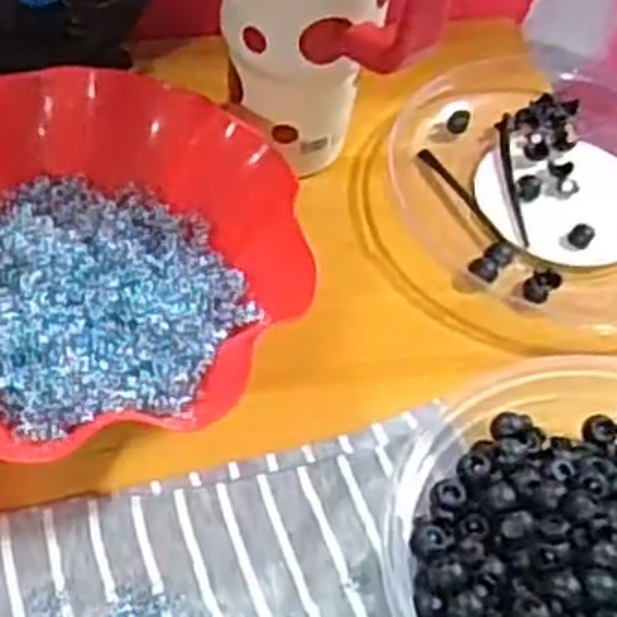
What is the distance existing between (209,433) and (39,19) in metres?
0.249

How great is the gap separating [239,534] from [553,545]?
0.433ft

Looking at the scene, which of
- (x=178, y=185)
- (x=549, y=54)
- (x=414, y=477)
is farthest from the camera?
(x=549, y=54)

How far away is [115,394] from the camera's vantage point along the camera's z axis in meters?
0.445

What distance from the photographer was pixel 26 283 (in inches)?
18.60

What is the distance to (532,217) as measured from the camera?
0.604m

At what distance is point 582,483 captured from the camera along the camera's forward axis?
470mm

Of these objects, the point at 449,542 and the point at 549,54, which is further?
the point at 549,54

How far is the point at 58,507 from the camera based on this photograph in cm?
45.7

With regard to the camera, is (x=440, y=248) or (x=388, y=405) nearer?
(x=388, y=405)

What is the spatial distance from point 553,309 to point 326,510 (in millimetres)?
172

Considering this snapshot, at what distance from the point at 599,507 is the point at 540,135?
0.855 ft

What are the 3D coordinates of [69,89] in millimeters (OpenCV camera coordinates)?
(-128, -117, 549)

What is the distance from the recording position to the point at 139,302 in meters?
0.484

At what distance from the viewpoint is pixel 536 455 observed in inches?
19.33

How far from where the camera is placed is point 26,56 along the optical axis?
0.570m

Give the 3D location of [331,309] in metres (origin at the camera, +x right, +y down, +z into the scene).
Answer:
(0.011, 0.000, 0.551)

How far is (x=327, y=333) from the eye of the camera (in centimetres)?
54.0

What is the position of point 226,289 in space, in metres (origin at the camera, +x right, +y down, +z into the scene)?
(-0.040, -0.009, 0.503)

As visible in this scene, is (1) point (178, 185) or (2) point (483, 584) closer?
(2) point (483, 584)

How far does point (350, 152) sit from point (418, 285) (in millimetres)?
106

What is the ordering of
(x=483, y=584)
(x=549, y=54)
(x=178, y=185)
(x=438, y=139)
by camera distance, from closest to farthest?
(x=483, y=584) < (x=178, y=185) < (x=438, y=139) < (x=549, y=54)

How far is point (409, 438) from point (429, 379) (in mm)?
40
